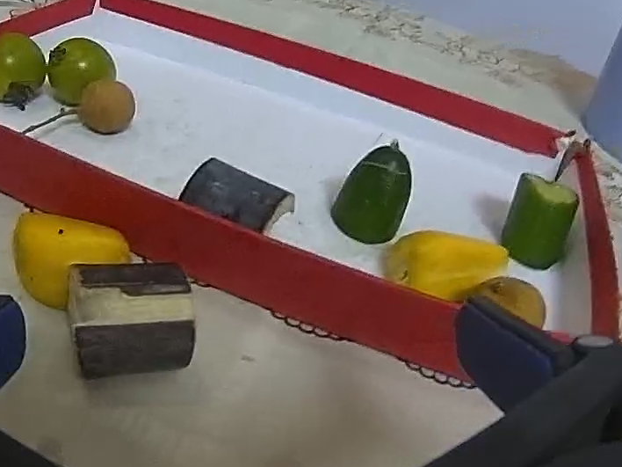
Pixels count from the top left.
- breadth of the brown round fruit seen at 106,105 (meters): 0.027
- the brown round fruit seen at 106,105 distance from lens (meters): 0.306
